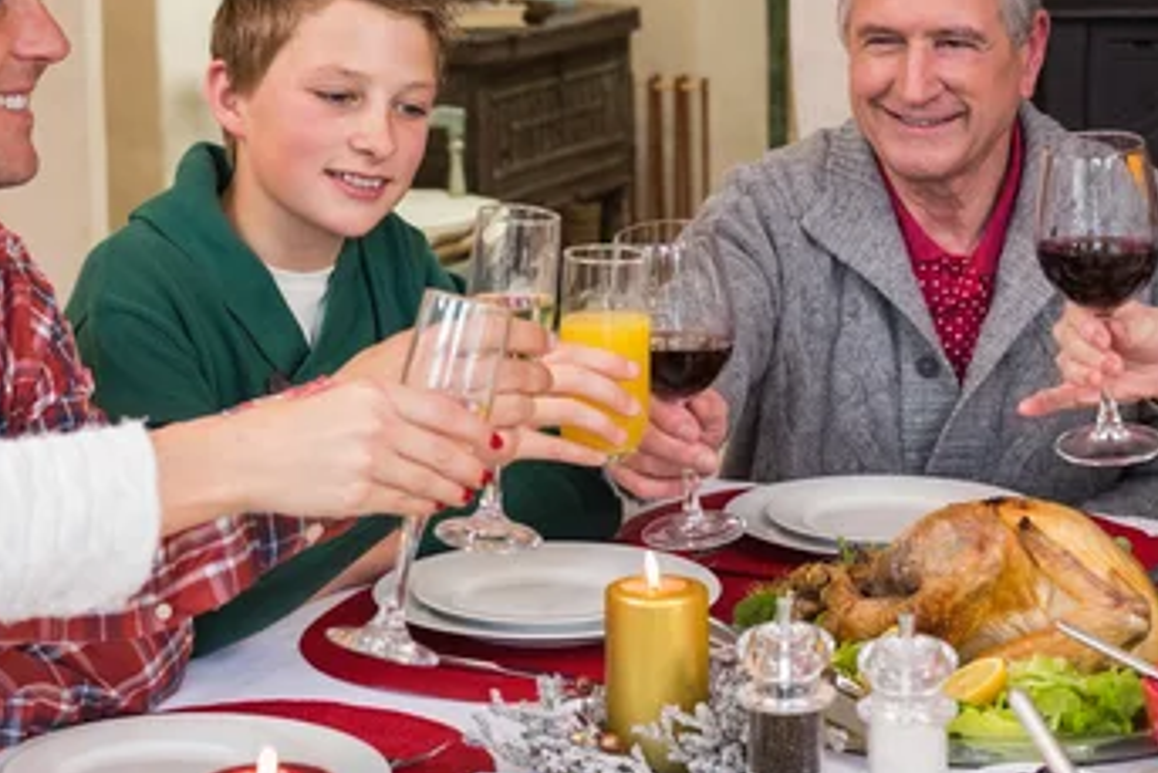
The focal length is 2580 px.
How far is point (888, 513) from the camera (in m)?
2.258
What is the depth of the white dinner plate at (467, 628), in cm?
189.0
